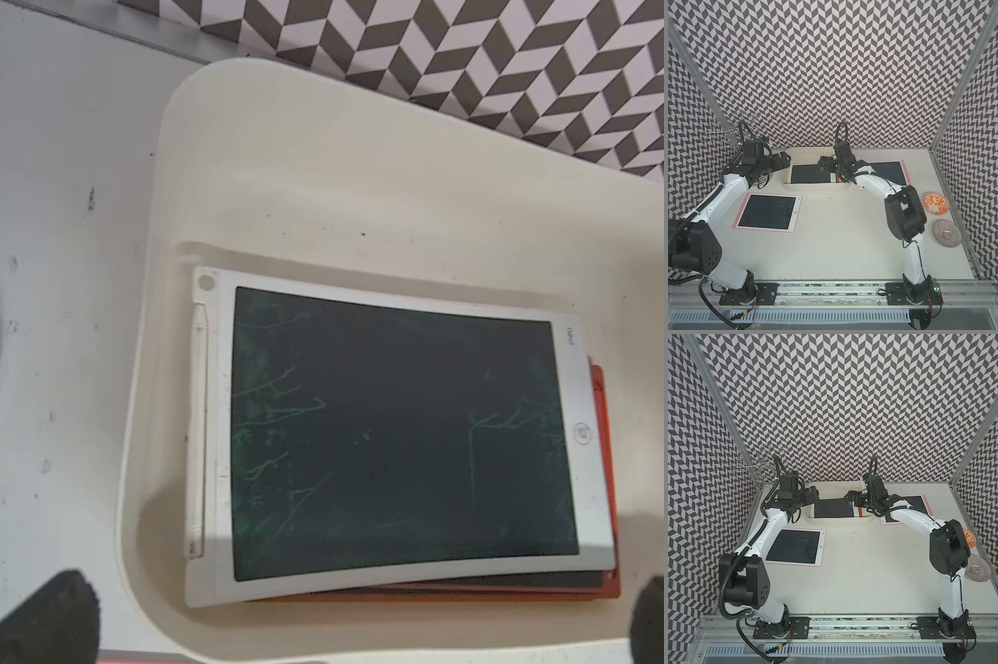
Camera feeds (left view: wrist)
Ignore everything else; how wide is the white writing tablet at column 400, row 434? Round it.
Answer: Around 7 in, I'd say.
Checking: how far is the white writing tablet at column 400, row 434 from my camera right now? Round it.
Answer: Its depth is about 13 in.
